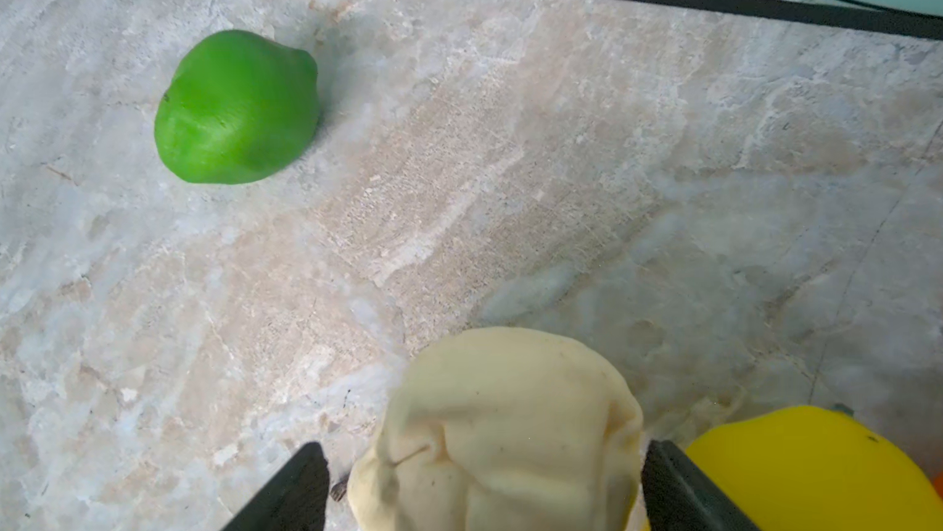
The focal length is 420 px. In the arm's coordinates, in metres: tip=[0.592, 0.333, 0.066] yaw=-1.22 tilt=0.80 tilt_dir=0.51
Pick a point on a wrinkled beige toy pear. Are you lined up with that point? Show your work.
Wrinkled beige toy pear: at (505, 413)
Spot straight below the gripper: (481, 466)
Error right in the image: about 0.006 m
Error up in the image: about 0.011 m
Image right, in the arm's axes = (cos(yaw), sin(yaw)) = (cos(-1.22), sin(-1.22)) = (0.344, -0.939)
Image up, in the arm's axes = (-sin(yaw), cos(yaw)) = (0.939, 0.344)
Move = error right * image right + error up * image up = 0.006 * (0.344, -0.939) + 0.011 * (0.939, 0.344) = (0.012, -0.002) m
Goal = tip + move = (0.592, 0.333) + (0.012, -0.002) = (0.604, 0.331) m
Length of the move = sqrt(0.012^2 + (-0.002)^2) = 0.012 m
Lined up (within 0.02 m)? 0.012 < 0.02, so yes
